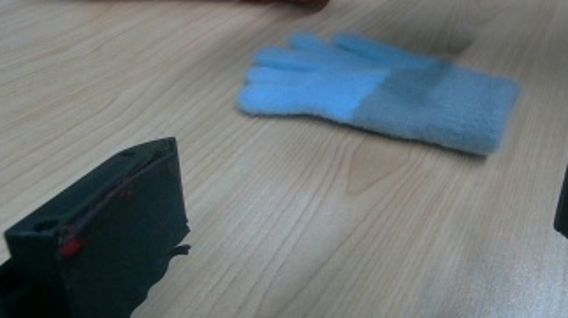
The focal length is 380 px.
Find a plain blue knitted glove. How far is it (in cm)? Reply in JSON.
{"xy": [354, 81], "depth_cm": 18.9}
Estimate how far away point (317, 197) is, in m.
0.153
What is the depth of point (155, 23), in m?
0.250
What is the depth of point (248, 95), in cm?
18.6
